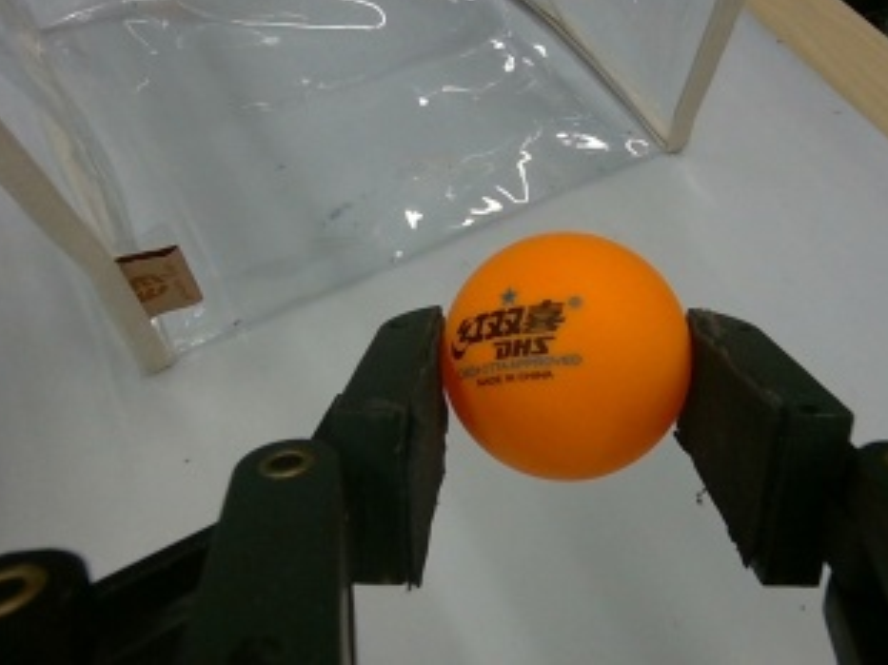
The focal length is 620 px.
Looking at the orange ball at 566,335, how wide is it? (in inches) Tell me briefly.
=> 1.2 inches wide.
